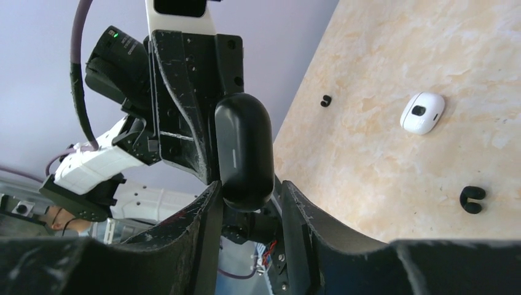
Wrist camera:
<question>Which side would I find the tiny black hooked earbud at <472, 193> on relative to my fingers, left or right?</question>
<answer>From what I can see, right.</answer>
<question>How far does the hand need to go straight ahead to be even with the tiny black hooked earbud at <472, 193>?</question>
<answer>I'd say 0.051 m.</answer>
